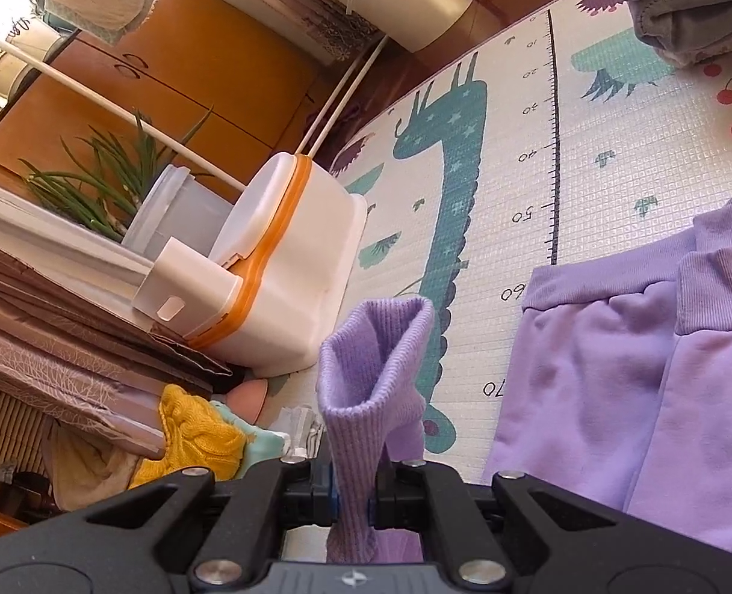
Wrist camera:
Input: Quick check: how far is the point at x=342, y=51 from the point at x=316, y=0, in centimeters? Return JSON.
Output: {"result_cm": 21.8}
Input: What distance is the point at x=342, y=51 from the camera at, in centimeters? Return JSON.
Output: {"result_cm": 140.2}
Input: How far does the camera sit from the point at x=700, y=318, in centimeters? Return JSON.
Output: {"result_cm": 22.4}
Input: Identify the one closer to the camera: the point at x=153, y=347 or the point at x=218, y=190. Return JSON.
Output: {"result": "point at x=153, y=347"}
